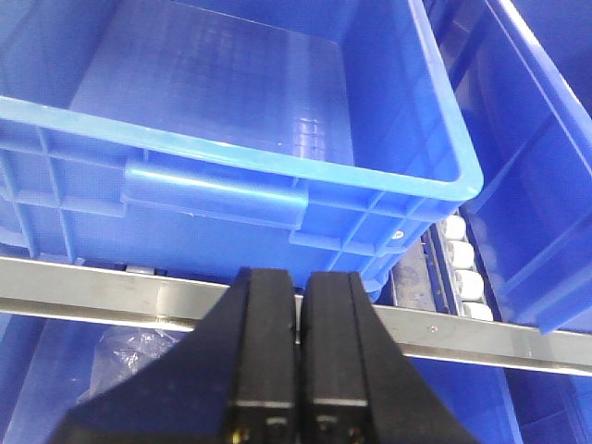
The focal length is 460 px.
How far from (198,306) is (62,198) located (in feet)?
0.453

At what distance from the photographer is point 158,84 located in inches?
19.46

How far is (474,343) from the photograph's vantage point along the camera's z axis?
1.406 feet

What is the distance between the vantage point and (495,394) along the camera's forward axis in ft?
2.448

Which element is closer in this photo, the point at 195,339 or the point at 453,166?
the point at 195,339

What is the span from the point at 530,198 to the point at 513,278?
72 millimetres

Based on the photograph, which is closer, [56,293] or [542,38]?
[56,293]

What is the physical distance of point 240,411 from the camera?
7.2 cm

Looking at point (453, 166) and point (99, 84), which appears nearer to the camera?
point (453, 166)

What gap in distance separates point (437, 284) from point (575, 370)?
0.182m

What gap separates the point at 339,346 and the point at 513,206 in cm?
38.7

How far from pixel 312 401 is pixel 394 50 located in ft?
1.429

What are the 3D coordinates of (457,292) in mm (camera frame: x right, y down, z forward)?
(157, 82, 422)

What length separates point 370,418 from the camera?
7.0 centimetres

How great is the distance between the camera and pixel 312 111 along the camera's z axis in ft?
1.766

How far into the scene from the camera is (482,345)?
0.430m

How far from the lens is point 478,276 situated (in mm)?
439

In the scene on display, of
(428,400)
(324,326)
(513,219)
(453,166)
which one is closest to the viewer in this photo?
(428,400)

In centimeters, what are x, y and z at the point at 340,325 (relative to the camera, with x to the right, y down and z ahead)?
(1.1, 2.5, 9.4)

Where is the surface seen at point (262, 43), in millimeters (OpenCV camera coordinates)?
(-32, -210, 598)

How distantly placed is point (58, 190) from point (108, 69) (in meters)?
0.260

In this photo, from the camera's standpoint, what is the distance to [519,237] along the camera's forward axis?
1.341 feet

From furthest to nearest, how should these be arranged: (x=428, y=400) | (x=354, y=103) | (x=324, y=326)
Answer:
(x=354, y=103) → (x=324, y=326) → (x=428, y=400)
